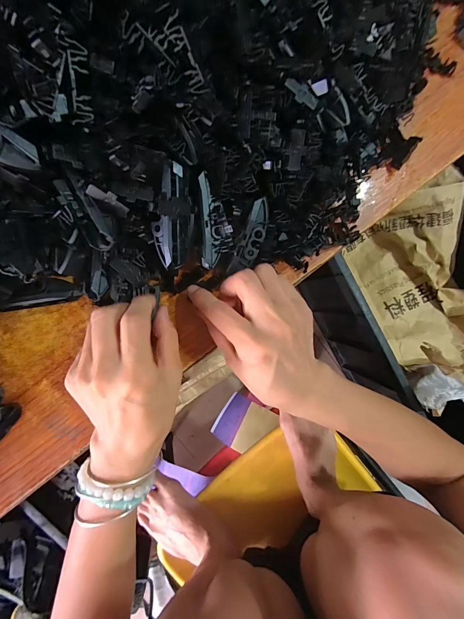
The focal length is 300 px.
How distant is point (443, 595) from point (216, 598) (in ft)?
0.544

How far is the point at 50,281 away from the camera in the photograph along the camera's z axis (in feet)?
0.776

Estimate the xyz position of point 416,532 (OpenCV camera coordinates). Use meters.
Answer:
(0.118, 0.143, 0.191)

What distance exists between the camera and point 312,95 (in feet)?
0.674

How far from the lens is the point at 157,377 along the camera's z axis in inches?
8.06

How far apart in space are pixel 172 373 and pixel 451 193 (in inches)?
30.19

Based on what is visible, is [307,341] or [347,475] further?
[347,475]

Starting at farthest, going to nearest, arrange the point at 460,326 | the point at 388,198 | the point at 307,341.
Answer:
the point at 460,326
the point at 388,198
the point at 307,341

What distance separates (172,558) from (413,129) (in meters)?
0.634

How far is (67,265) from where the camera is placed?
0.745 feet

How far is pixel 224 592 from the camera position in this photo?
0.779 ft

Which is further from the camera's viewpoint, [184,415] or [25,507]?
[184,415]

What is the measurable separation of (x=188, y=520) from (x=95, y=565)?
0.755 feet

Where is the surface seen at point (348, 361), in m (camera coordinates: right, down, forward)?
(0.345, 0.154, 0.881)

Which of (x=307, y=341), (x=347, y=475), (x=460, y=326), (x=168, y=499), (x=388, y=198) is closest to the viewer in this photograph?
(x=307, y=341)

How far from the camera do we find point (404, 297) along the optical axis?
2.606ft

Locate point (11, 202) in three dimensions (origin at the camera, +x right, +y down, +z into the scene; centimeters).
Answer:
(-13.3, -6.4, 18.0)

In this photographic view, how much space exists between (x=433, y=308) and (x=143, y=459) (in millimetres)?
830

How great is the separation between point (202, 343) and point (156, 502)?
336mm

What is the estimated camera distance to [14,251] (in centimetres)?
17.4

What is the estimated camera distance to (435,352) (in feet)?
1.981

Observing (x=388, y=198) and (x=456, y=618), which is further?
(x=388, y=198)

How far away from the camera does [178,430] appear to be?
0.848 meters
